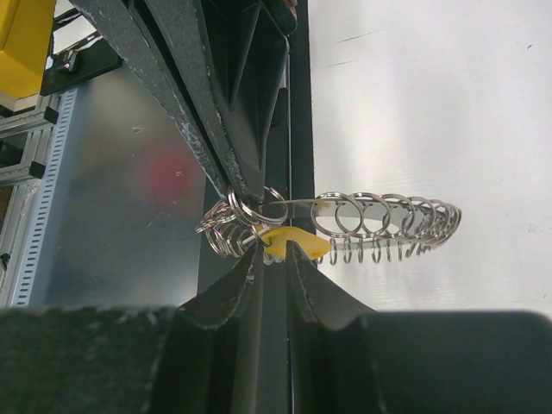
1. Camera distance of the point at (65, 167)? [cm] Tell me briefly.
Estimated at 63.3 cm.
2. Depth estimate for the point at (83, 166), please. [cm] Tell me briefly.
Roughly 61.5 cm from the viewpoint.
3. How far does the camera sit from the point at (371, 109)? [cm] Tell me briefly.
Somewhere near 44.9 cm.
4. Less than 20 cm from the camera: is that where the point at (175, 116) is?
yes
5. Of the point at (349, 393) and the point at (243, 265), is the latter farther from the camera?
yes
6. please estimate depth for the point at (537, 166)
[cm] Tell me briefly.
Roughly 35.8 cm.
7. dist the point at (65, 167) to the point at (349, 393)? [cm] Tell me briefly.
It comes to 72.9 cm.
